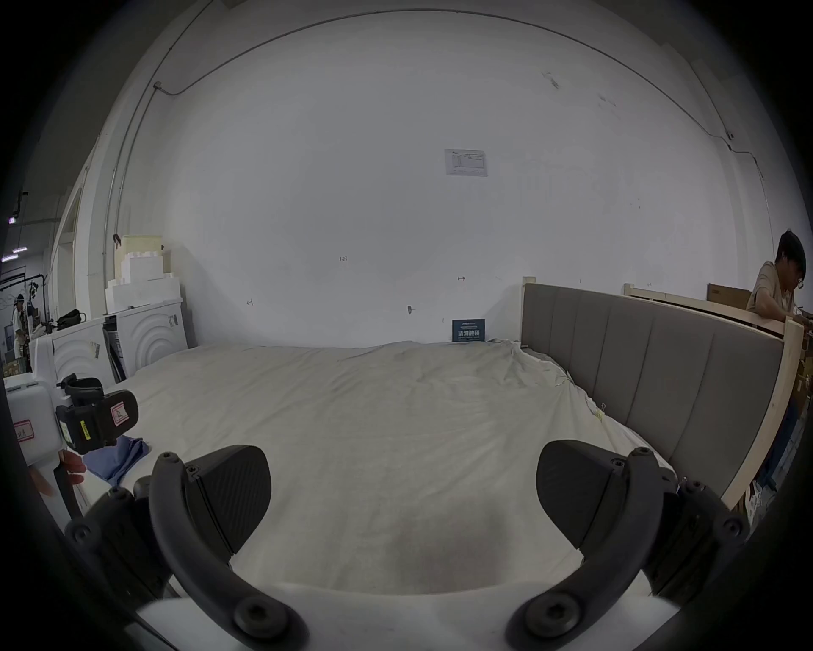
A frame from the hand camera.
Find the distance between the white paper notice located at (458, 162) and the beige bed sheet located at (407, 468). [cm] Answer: 134.1 centimeters.
